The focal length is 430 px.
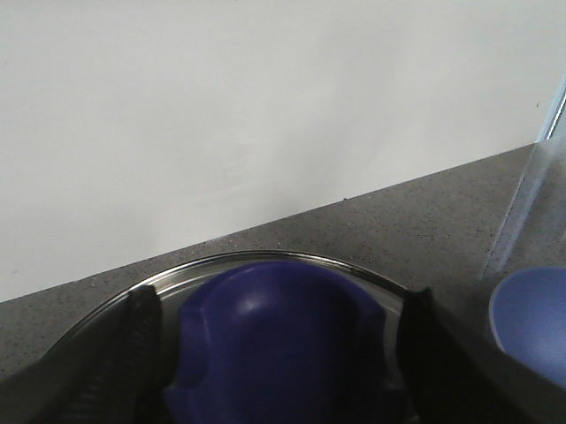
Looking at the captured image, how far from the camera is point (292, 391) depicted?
0.347 feet

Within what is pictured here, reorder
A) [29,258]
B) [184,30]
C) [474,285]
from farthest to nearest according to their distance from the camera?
[474,285] → [29,258] → [184,30]

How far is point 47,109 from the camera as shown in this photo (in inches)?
11.77

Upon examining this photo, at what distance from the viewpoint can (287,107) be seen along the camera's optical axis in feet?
1.31

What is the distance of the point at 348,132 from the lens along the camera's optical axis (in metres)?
0.46

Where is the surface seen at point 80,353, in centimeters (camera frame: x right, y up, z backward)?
(-3.6, -2.8, -7.8)

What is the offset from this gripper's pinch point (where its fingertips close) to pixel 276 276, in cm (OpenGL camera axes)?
(-0.2, 0.9, -1.1)

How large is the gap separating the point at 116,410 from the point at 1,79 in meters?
0.27

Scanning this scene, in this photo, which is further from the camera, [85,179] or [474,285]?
[474,285]

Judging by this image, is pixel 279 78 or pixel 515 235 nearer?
pixel 279 78

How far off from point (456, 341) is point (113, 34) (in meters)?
0.29

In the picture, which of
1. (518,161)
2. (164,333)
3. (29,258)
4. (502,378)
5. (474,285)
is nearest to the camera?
(502,378)

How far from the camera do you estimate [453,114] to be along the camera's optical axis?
532 millimetres

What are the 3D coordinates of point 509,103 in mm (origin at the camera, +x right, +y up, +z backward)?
(299, 120, -583)

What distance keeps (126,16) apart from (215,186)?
16.3cm

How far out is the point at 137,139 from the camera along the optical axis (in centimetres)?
34.2

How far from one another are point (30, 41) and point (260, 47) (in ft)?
0.53

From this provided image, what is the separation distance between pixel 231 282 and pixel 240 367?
24 mm

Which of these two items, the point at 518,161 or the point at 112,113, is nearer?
the point at 112,113

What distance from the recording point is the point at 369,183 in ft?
1.70

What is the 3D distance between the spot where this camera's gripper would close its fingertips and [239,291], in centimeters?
1.5

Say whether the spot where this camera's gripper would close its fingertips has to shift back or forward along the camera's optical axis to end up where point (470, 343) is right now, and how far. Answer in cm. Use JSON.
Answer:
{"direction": "back", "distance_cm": 3.0}

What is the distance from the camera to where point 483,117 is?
568 mm

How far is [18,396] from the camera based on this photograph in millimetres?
64

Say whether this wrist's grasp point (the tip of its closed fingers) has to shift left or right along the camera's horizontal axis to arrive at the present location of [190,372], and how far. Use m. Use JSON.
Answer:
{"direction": "left", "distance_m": 0.020}

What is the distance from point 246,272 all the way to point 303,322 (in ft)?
0.07

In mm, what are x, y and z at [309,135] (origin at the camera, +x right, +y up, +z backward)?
(25, 58, -431)
